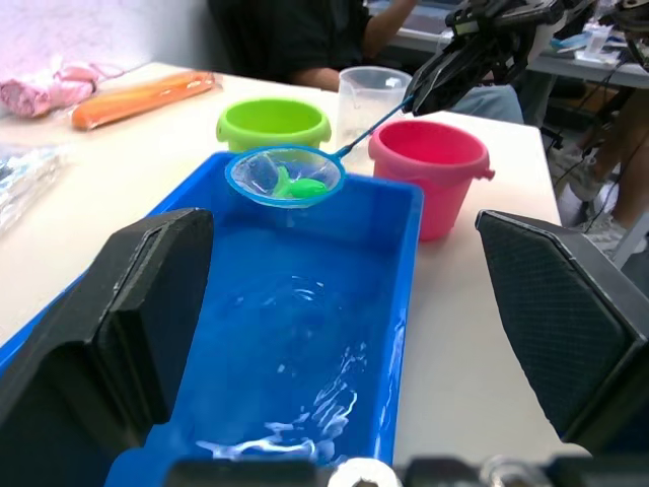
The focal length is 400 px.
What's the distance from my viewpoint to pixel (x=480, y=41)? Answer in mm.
306 mm
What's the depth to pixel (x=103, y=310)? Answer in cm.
5.7 cm
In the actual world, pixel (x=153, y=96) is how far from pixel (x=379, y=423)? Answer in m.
0.656 m
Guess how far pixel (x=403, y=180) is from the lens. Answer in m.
0.346 m
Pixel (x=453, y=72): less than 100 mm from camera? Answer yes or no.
No
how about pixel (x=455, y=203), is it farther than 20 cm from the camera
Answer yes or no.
Yes
